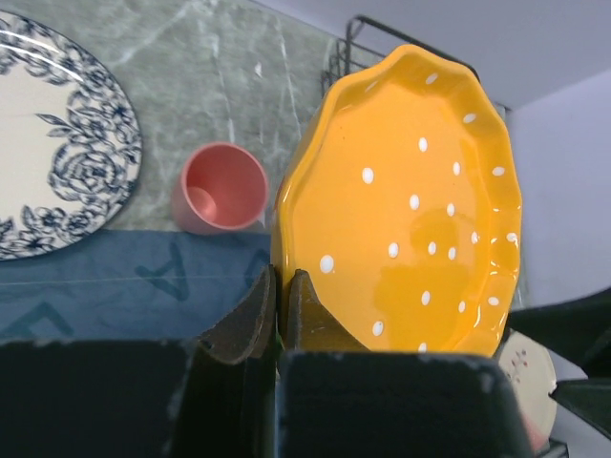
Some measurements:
- the surface at x=564, y=130 range from camera: 753 millimetres
- farther from camera (the surface at x=317, y=423 vs the surface at x=576, y=108): the surface at x=576, y=108
- the surface at x=108, y=13 depth value: 395 millimetres
- viewer distance to the surface at x=464, y=45: 614 millimetres
- line length the surface at x=317, y=423 to the surface at x=181, y=291: 384 millimetres
- the surface at x=181, y=291 depth estimate: 388 millimetres
